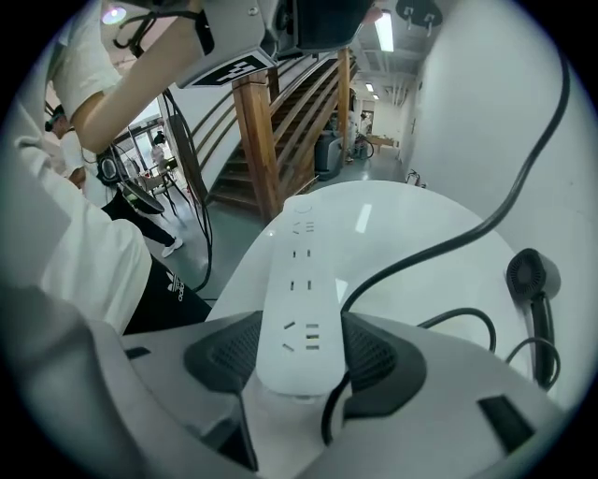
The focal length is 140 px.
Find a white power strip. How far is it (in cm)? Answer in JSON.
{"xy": [300, 350], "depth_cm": 7.8}
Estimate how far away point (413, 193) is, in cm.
27.8
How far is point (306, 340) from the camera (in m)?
0.082
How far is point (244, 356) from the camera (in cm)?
7.0
